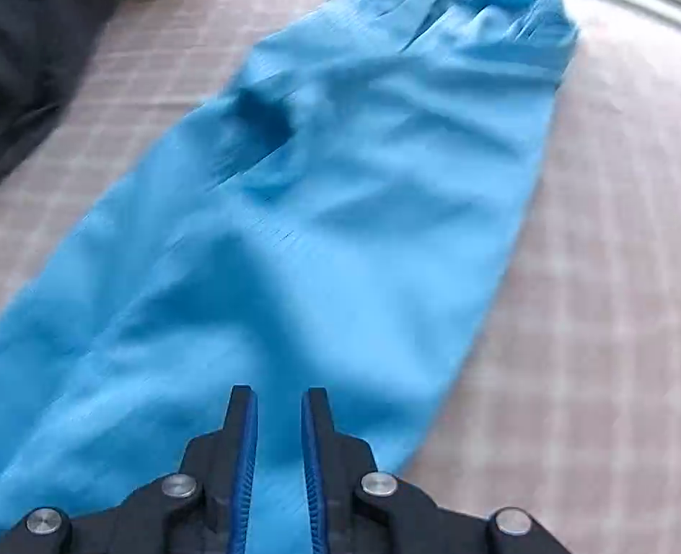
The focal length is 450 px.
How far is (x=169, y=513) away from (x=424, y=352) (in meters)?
0.16

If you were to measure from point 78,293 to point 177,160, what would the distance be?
4.29 inches

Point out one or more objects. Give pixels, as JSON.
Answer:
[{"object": "checked mat", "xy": [674, 271]}]

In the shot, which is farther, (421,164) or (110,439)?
(421,164)

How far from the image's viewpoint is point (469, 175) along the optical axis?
0.859ft

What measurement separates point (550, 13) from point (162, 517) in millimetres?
462

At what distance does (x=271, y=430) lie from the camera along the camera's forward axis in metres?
0.19

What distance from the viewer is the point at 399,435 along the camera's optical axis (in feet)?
0.62

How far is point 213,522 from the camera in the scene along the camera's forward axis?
2.62 inches

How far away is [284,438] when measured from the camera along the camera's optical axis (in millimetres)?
185

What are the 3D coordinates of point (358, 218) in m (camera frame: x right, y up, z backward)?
(0.010, 0.031, -0.240)

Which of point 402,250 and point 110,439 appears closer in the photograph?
point 110,439

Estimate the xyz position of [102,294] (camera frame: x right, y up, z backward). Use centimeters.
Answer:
(-13.7, -1.0, -23.3)

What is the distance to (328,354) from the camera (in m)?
0.20

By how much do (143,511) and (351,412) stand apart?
133 mm

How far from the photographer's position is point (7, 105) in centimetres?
30.7

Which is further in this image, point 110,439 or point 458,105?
point 458,105

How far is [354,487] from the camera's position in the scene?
76mm
